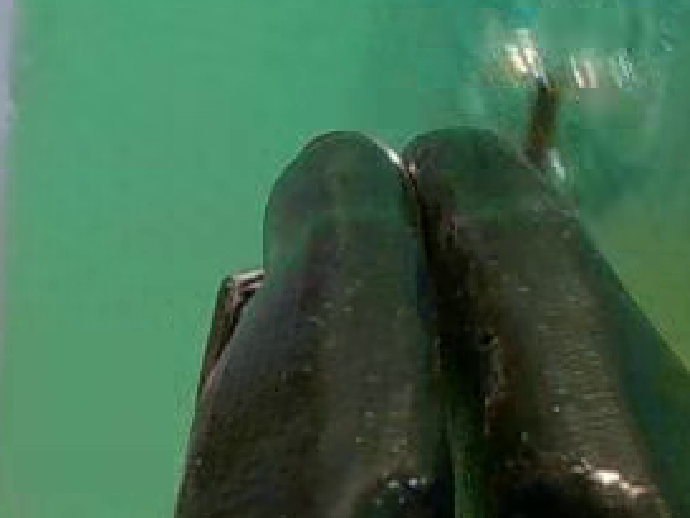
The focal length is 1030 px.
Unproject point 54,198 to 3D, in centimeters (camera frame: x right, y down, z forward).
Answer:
(-5.3, -1.1, 18.7)

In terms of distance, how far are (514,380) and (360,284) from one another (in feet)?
0.039

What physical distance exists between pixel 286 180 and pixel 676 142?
0.195 feet

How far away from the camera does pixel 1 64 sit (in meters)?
0.188

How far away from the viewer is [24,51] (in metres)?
0.182

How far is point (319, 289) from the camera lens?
0.228 feet

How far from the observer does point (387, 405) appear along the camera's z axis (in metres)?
0.063

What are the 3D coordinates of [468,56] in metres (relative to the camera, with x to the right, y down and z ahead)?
(0.016, -0.027, 0.134)

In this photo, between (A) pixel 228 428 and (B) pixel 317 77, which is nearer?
(A) pixel 228 428

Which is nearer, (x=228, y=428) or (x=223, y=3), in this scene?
(x=228, y=428)

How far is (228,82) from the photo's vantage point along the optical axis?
155 mm

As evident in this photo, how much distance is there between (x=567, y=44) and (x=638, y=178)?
0.062 ft

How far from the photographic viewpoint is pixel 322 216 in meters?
0.076

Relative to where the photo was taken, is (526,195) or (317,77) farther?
(317,77)

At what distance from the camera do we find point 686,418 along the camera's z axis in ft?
0.215

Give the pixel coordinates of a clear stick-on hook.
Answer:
(562, 66)

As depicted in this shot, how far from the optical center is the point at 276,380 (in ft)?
0.214
